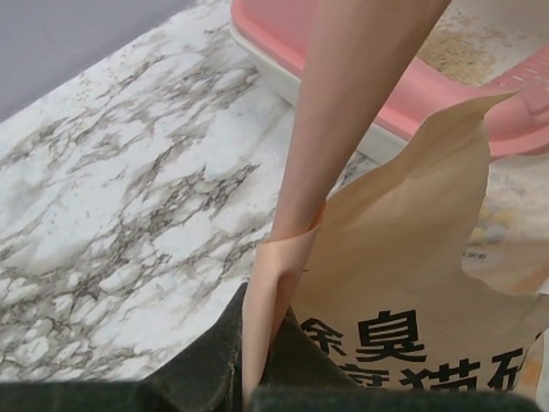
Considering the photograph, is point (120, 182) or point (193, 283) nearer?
point (193, 283)

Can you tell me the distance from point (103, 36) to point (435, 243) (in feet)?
2.160

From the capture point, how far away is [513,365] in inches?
6.69

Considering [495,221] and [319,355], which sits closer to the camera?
[319,355]

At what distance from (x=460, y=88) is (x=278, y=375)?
0.299 m

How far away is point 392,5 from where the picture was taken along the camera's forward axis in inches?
2.70

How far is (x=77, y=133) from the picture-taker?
59.7 cm

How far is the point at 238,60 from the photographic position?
1.998 ft

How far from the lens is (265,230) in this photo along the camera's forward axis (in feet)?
1.448

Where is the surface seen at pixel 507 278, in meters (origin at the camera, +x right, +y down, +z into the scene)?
(0.082, 0.025, 0.172)

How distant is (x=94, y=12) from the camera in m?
0.663

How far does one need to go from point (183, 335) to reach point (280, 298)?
0.322 metres

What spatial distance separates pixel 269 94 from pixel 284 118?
0.150ft

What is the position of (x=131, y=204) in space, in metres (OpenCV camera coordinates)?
(-0.142, -0.001, 0.503)

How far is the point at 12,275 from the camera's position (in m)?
0.482

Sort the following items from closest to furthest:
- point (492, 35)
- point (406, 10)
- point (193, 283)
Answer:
point (406, 10) → point (193, 283) → point (492, 35)

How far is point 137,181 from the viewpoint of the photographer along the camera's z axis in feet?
1.712

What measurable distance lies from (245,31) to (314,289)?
1.259 ft

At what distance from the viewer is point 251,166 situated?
494 mm

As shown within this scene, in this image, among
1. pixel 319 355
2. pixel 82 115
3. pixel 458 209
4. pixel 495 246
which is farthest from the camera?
pixel 82 115

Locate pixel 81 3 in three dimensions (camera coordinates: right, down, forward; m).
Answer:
(-0.243, -0.255, 0.648)

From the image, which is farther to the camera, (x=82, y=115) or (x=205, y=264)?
(x=82, y=115)

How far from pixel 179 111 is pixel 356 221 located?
18.72 inches
